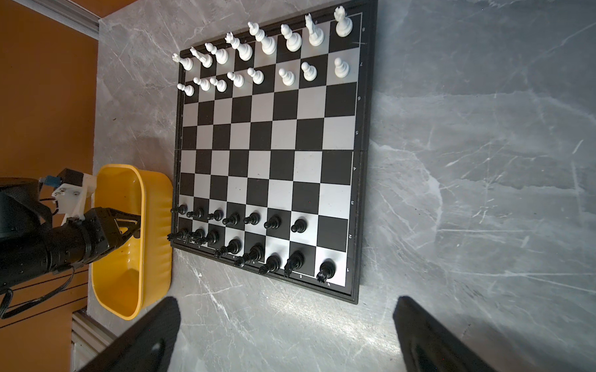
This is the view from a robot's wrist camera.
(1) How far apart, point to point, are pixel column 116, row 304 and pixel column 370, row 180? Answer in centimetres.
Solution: Roughly 47.7 centimetres in a straight line.
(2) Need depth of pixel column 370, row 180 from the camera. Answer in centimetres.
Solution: About 26.4 centimetres.
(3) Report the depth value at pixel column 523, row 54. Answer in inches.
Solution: It's about 8.3 inches away.
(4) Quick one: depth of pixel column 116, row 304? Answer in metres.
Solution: The camera is 0.387 metres from pixel column 116, row 304.
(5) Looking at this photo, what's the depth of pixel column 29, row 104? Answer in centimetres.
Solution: Pixel column 29, row 104 sits about 47.2 centimetres away.
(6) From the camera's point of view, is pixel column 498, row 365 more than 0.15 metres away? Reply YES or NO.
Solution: YES
